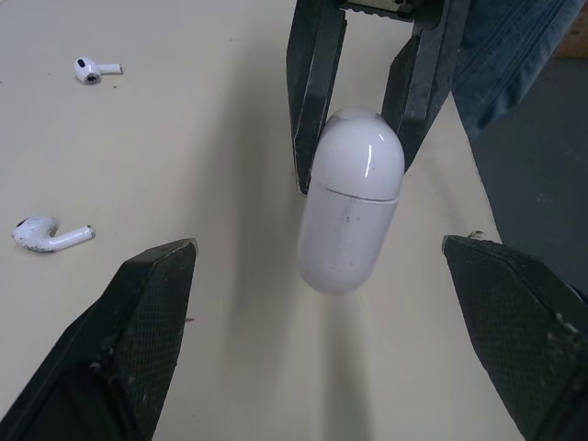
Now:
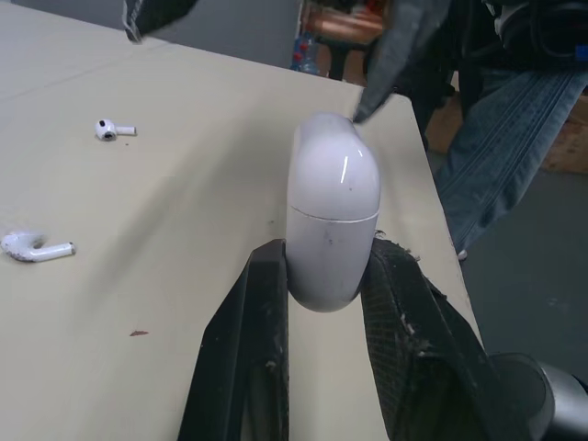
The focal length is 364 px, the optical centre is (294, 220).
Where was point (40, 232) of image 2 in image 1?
[50, 217]
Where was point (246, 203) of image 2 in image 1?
[261, 152]
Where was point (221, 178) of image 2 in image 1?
[228, 122]
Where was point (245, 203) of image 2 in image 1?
[260, 152]
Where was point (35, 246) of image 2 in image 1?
[50, 234]
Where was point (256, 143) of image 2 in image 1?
[258, 71]
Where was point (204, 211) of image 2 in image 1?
[218, 167]
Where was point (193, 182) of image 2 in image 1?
[199, 130]
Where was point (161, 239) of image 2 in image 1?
[180, 207]
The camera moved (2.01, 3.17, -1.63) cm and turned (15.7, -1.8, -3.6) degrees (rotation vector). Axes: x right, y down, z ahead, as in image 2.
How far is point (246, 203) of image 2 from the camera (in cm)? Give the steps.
Match in image 1: (261, 152)
Lens distortion: small
With the camera's turn undone = (261, 152) rotated by (-15.7, 1.8, 3.6) degrees = (274, 251)
Parallax in y = 251 - 203 = 48 px
Pixels from centre = 251 - 220 = 31 px
Depth = (focal length · move down - pixels from centre · move ahead) / parallax = (364 · 3.17 - 31 · (-1.63)) / 48 = (1153.88 - (-50.53)) / 48 = 1204.41 / 48 = 25.1 cm
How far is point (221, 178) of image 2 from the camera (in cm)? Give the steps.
Match in image 1: (228, 122)
Lens distortion: small
With the camera's turn undone = (228, 122) rotated by (-15.7, 1.8, 3.6) degrees = (245, 221)
Parallax in y = 221 - 178 = 43 px
Pixels from centre = 221 - 220 = 1 px
Depth = (focal length · move down - pixels from centre · move ahead) / parallax = (364 · 3.17 - 1 · (-1.63)) / 43 = (1153.88 - (-1.63)) / 43 = 1155.51 / 43 = 26.9 cm
